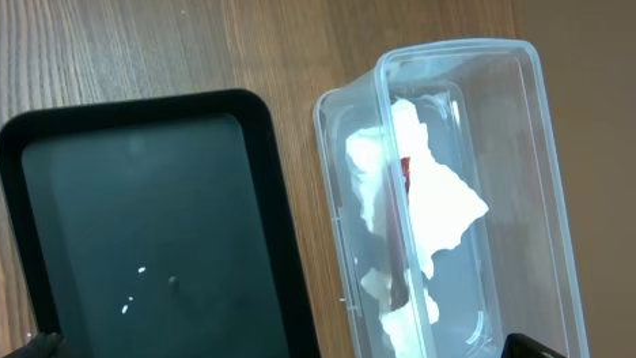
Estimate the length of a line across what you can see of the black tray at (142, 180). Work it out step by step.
Actual size ≈ 19.8 cm
Edge pixels: (32, 302), (295, 247)
Size in pixels = √((295 - 32)² + (302 - 247)²) = 269 px
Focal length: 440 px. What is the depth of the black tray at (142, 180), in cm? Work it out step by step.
Depth = focal length · actual size / size in pixels = 440 · 19.8 / 269 = 32.4 cm
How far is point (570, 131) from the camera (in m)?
0.508
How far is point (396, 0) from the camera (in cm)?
46.1
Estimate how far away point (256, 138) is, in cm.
37.3
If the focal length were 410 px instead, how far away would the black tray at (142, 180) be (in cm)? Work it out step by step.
Depth = focal length · actual size / size in pixels = 410 · 19.8 / 269 = 30.2 cm
